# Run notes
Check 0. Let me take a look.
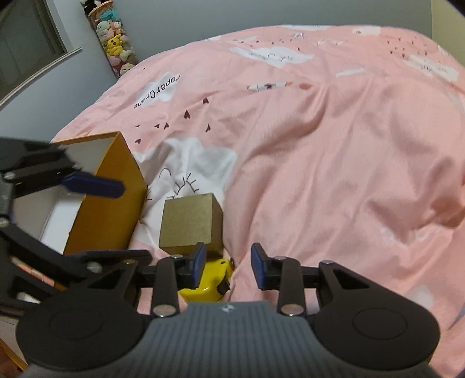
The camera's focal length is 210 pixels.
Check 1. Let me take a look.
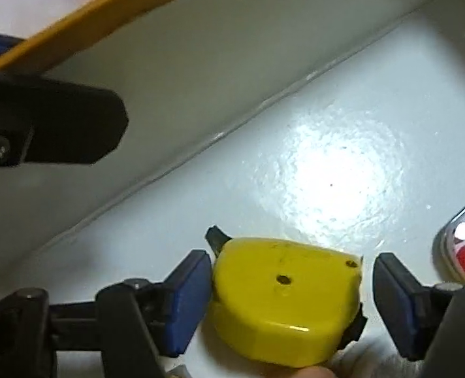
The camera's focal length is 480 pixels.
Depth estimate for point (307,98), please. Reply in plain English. I'd say 21.6 cm.
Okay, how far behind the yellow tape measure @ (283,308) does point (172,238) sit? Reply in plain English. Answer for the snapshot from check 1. Depth difference is 6.2 cm.
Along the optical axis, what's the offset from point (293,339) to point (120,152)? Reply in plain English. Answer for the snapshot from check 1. Roughly 3.6 cm.
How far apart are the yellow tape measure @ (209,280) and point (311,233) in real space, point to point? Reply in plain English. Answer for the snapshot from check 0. Close to 10.3 cm.
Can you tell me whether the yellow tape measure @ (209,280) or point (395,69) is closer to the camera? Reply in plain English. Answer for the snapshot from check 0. The yellow tape measure @ (209,280) is nearer the lens.
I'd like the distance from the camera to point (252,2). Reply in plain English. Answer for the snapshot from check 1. I'd say 13.3 cm.
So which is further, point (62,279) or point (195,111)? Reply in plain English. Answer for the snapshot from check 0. point (195,111)
